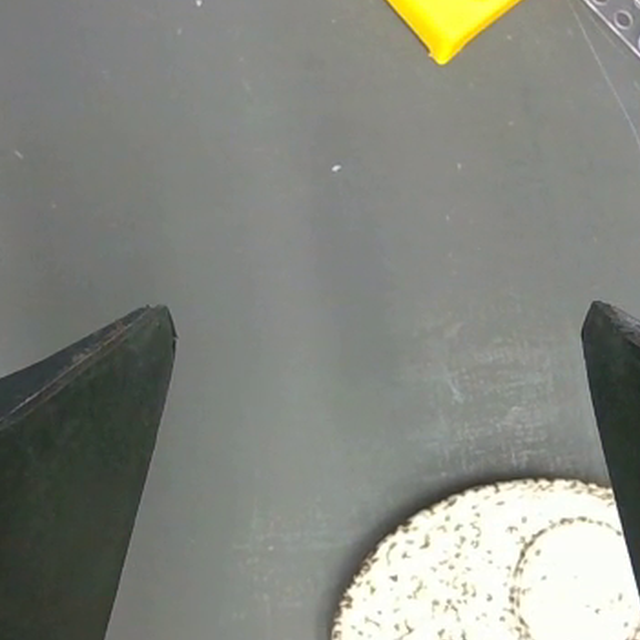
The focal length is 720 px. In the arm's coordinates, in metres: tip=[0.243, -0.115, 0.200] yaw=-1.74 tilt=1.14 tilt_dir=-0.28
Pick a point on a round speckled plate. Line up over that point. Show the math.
Round speckled plate: at (509, 577)
Spot straight below the gripper: (285, 377)
Offset right in the picture ≈ 0.104 m
Offset up in the picture ≈ -0.088 m
Picture right, in the arm's axes = (cos(yaw), sin(yaw)) = (cos(-1.74), sin(-1.74)) = (-0.168, -0.986)
Picture up, in the arm's axes = (-sin(yaw), cos(yaw)) = (0.986, -0.168)
Move = offset right · picture right + offset up · picture up = 0.104 · (-0.168, -0.986) + (-0.088) · (0.986, -0.168) = (-0.104, -0.088) m
Target = tip + move = (0.243, -0.115) + (-0.104, -0.088) = (0.139, -0.203) m
Distance to move = √((-0.104)² + (-0.088)²) = 0.136 m
Lined up before the move (within 0.02 m)? 0.136 ≥ 0.02, so no
